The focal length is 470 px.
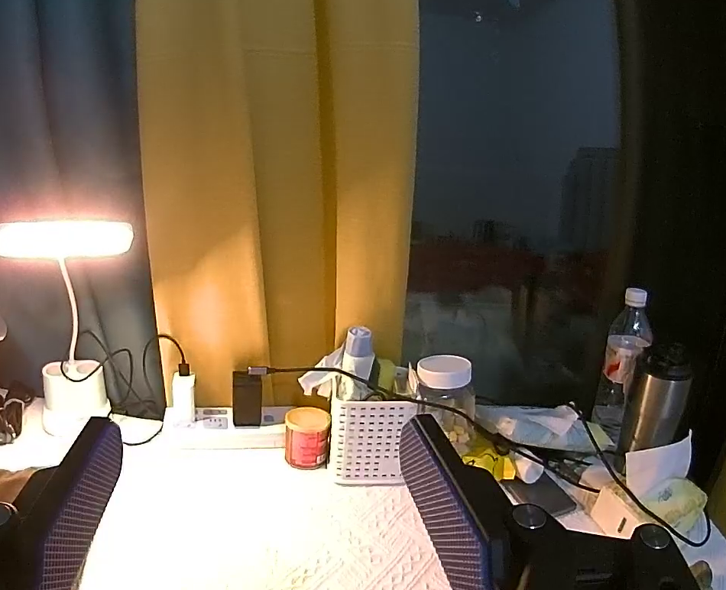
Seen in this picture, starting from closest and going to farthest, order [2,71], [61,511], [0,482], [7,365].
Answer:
[61,511] < [0,482] < [2,71] < [7,365]

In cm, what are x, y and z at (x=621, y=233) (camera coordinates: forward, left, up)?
(90.2, -56.2, 12.7)

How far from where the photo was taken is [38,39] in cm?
40.3

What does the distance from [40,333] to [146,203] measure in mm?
261

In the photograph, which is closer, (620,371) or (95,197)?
(95,197)

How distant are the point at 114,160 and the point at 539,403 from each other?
0.880 m

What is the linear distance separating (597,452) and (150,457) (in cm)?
58.0

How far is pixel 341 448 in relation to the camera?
524 millimetres

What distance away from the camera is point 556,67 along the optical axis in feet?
2.643

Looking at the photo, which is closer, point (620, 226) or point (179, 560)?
point (179, 560)

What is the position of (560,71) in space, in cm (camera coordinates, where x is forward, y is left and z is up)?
(81.0, -41.4, 43.0)

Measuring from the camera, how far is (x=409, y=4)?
0.439 metres

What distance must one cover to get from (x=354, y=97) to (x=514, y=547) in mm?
494

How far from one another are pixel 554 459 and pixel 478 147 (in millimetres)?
512

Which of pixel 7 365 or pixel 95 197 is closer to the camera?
pixel 95 197

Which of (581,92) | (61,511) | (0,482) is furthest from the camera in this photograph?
(581,92)

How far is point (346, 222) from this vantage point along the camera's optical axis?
547 mm

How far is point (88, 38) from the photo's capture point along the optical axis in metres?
0.429

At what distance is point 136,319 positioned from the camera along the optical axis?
58.9 cm

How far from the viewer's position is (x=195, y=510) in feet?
1.474

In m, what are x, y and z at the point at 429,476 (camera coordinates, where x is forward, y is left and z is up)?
(0.100, -0.016, -0.040)

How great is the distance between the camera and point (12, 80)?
16.17 inches

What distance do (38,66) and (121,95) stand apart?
0.114 meters
